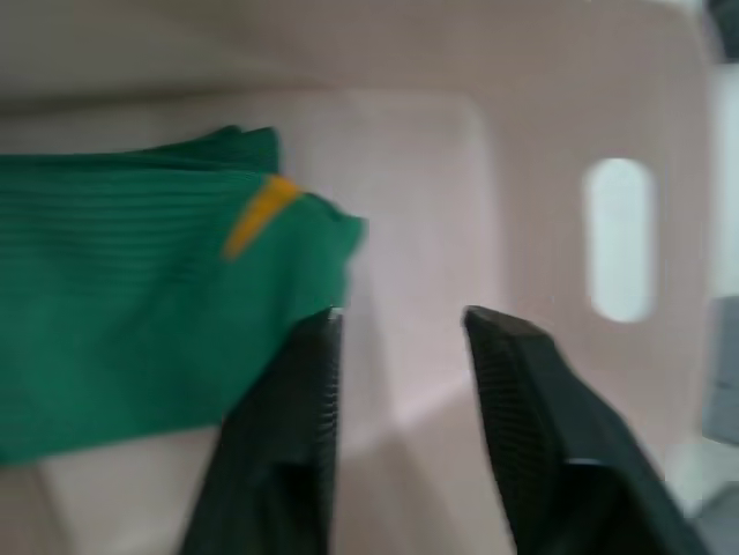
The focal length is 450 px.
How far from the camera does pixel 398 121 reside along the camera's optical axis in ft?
0.59

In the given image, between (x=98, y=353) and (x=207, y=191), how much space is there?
0.189 ft

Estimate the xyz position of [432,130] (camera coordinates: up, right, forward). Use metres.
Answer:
(0.061, 0.027, 0.189)

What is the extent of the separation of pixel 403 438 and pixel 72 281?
0.466 ft

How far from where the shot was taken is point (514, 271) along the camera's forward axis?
21.6cm

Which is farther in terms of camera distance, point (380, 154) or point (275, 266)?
point (380, 154)

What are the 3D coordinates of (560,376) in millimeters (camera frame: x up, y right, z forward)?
(-15, 29, 68)

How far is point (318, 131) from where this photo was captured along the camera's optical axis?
0.16m

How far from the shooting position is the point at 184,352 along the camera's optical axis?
134mm

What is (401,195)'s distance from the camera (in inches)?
7.43

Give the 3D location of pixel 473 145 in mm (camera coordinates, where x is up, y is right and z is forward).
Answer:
(58, 47, 201)

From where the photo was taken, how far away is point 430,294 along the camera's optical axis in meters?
0.21

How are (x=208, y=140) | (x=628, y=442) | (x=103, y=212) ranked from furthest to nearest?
1. (x=208, y=140)
2. (x=103, y=212)
3. (x=628, y=442)

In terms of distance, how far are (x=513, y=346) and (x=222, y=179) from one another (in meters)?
0.09

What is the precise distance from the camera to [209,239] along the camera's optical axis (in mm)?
129

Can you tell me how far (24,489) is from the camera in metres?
0.14

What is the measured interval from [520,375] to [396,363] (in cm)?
13.6

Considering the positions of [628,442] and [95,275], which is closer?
[628,442]

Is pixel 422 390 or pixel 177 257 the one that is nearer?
pixel 177 257

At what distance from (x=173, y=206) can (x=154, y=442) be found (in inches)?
3.39

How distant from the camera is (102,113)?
136 millimetres

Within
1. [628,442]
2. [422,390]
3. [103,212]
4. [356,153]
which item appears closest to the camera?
[628,442]

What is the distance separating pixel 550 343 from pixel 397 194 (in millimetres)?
123
